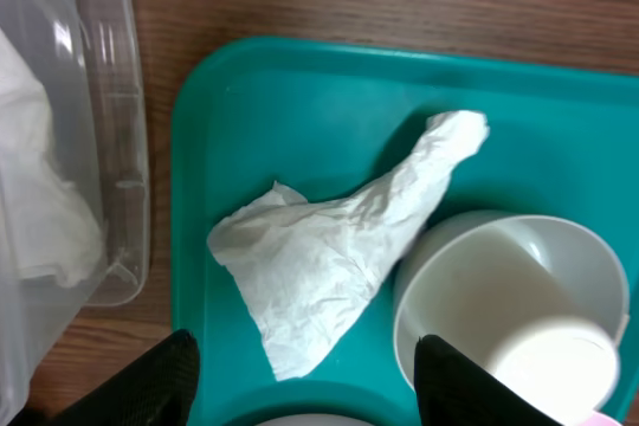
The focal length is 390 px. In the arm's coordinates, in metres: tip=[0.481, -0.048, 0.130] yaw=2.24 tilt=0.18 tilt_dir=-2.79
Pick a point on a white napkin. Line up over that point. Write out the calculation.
White napkin: pixel (309, 255)
Where the gripper would land: (295, 213)
Offset right in the picture ≈ 0.007 m
Offset up in the picture ≈ -0.022 m
Picture right, in the arm's axes = (cos(yaw), sin(yaw)) = (cos(2.24), sin(2.24)) = (-0.620, 0.784)
Picture up, in the arm's axes = (-sin(yaw), cos(yaw)) = (-0.784, -0.620)
Move = offset right × picture right + offset up × picture up = 0.007 × (-0.620, 0.784) + (-0.022) × (-0.784, -0.620) = (0.013, 0.019) m
New position = tip + move = (0.481, -0.048) + (0.013, 0.019) = (0.494, -0.029) m
Length of the move = √(0.013² + 0.019²) = 0.023 m
Lined up before the move (within 0.02 m)? 0.023 ≥ 0.02, so no
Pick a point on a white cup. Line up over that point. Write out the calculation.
White cup: pixel (511, 285)
Where the gripper would land: (295, 213)
Offset right in the picture ≈ 0.094 m
Offset up in the picture ≈ -0.018 m
Picture right, in the arm's axes = (cos(yaw), sin(yaw)) = (cos(2.24), sin(2.24)) = (-0.620, 0.784)
Picture up, in the arm's axes = (-sin(yaw), cos(yaw)) = (-0.784, -0.620)
Move = offset right × picture right + offset up × picture up = 0.094 × (-0.620, 0.784) + (-0.018) × (-0.784, -0.620) = (-0.044, 0.085) m
New position = tip + move = (0.481, -0.048) + (-0.044, 0.085) = (0.437, 0.037) m
Length of the move = √((-0.044)² + 0.085²) = 0.096 m
Lined up before the move (within 0.02 m)? 0.096 ≥ 0.02, so no
